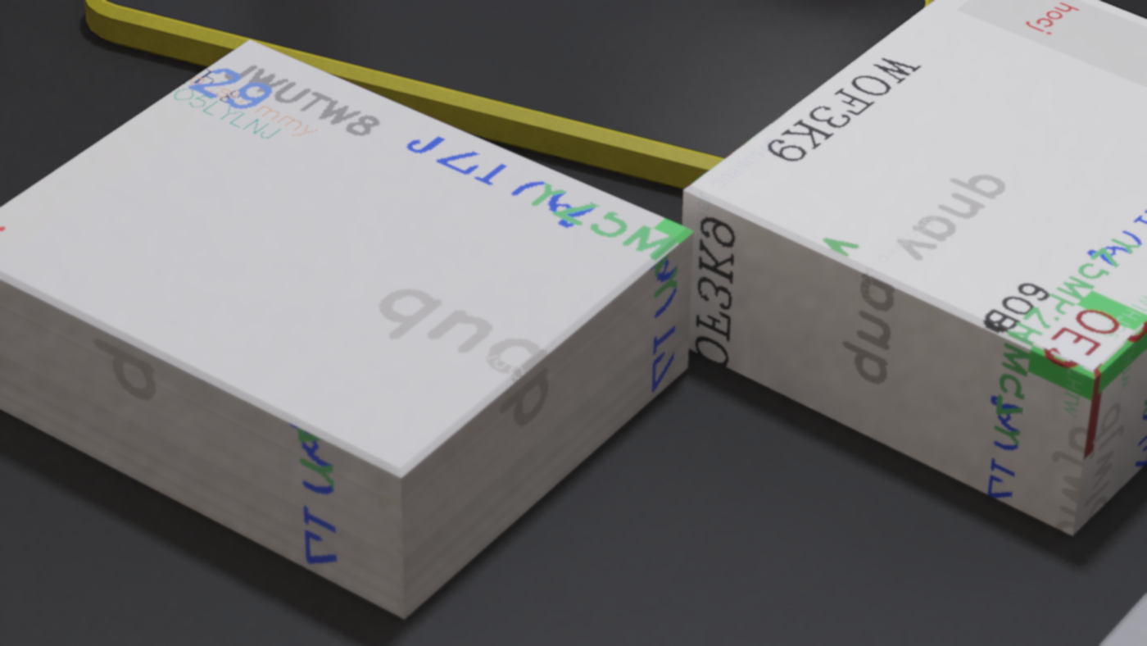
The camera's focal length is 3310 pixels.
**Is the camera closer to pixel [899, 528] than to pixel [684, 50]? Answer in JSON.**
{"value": true}

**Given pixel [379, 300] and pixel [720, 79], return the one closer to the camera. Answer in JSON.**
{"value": "pixel [379, 300]"}

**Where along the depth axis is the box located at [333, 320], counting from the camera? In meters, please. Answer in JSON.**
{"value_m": 0.479}

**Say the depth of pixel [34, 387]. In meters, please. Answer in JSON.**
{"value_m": 0.496}

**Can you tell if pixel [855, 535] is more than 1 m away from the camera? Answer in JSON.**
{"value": false}

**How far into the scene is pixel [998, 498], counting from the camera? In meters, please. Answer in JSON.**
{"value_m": 0.491}

